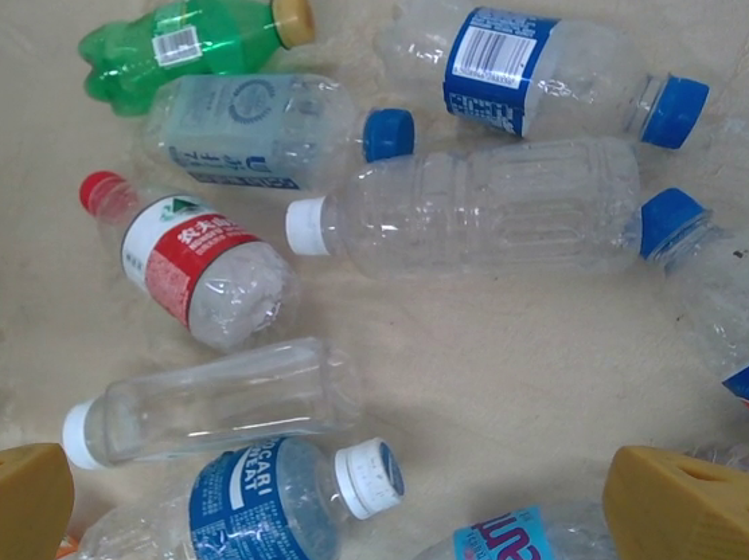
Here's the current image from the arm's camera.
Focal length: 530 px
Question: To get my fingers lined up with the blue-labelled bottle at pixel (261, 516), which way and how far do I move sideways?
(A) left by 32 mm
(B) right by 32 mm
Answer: A

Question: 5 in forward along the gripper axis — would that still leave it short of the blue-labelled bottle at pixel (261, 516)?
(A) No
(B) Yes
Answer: A

